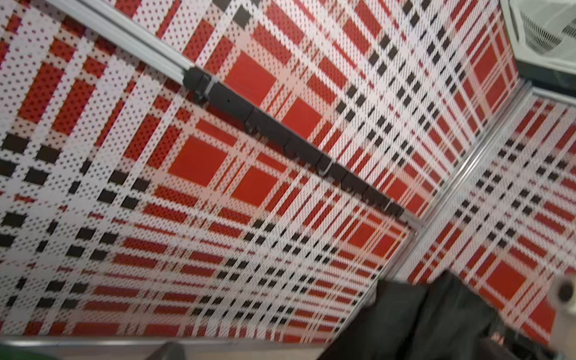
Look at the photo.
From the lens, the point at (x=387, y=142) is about 66 centimeters away.
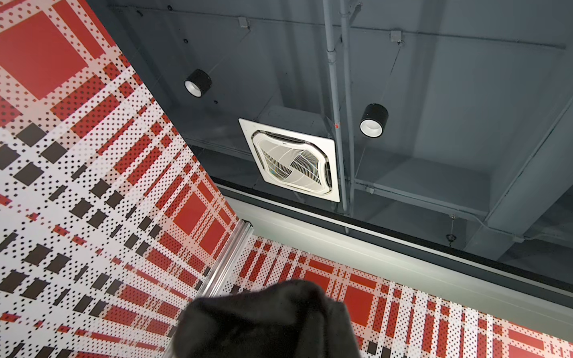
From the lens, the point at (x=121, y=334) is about 56 centimeters away.
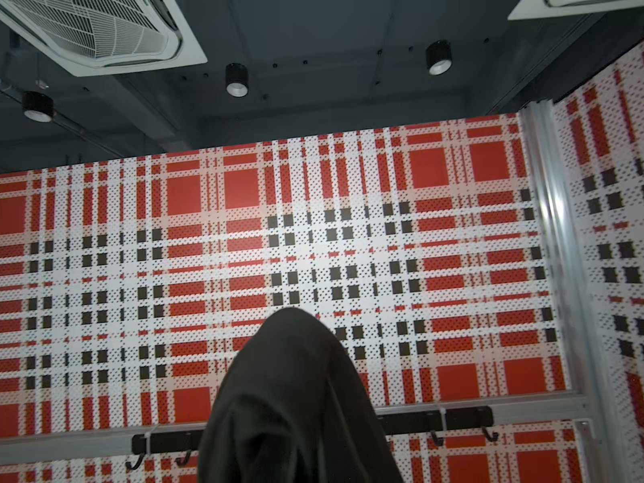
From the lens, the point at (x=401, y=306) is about 50 centimeters away.
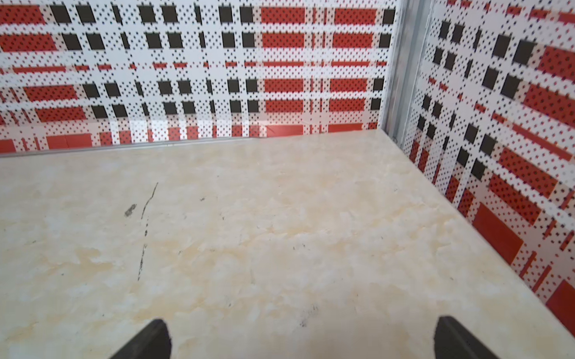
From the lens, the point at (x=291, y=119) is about 52 centimeters away.
